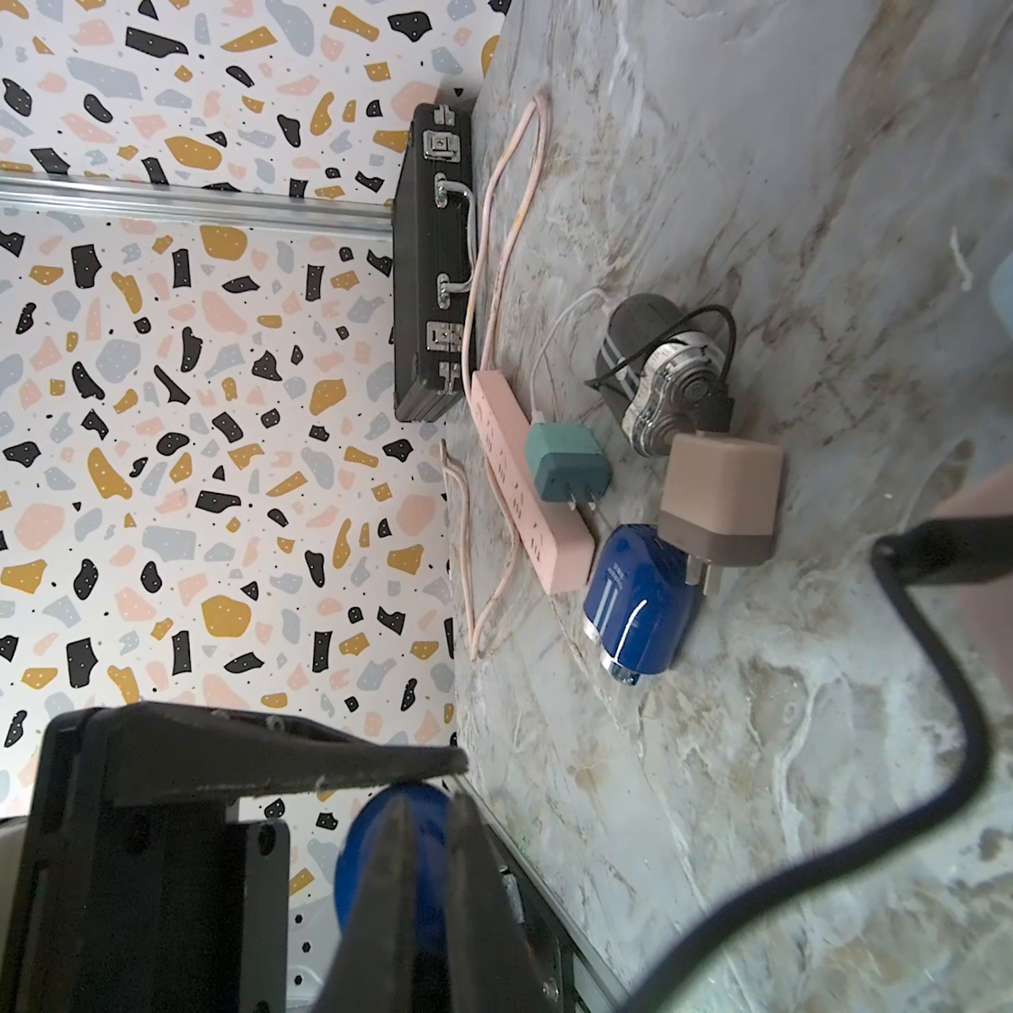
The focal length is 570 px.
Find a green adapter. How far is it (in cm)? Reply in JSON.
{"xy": [565, 463], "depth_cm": 33.5}
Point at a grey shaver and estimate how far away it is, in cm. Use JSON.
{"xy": [661, 377], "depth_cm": 24.2}
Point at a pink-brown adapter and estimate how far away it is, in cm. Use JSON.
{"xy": [721, 500], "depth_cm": 21.4}
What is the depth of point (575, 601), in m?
0.393
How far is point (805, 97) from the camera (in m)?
0.205
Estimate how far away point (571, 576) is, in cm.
36.4
